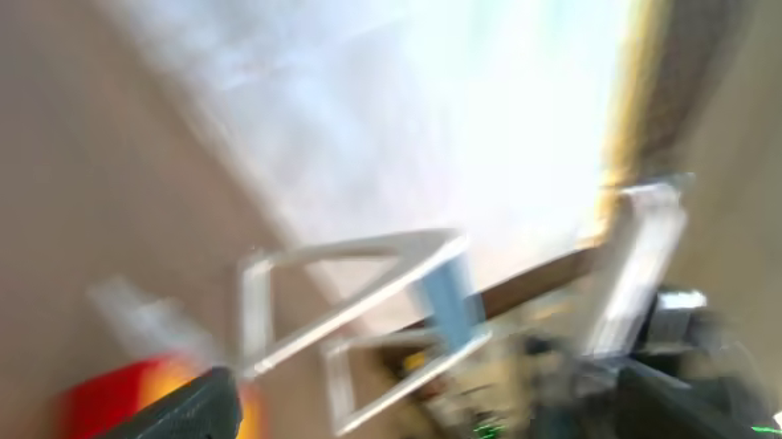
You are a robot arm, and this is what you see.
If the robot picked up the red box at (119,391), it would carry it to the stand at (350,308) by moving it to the right in the frame.
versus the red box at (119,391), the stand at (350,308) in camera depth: farther
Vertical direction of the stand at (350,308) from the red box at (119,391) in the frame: up
